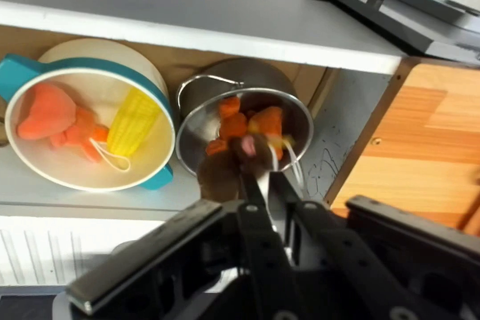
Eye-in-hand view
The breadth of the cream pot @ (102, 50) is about 12.2 centimeters.
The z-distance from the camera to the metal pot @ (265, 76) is 27.4 centimeters.
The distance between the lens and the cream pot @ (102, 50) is 24.2 centimeters.
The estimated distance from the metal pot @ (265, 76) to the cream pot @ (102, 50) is 13.0 centimeters.
